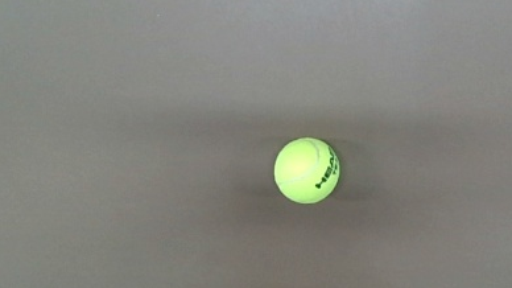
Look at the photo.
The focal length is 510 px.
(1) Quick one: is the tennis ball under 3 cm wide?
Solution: No.
